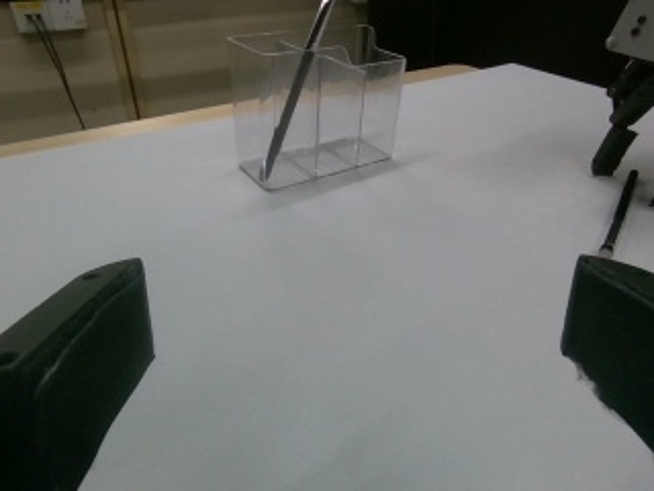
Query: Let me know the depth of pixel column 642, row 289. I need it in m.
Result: 0.078 metres
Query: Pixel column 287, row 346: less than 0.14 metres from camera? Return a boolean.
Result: False
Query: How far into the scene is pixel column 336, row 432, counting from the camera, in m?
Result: 0.181 metres
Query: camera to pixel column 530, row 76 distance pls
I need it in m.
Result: 0.639 metres
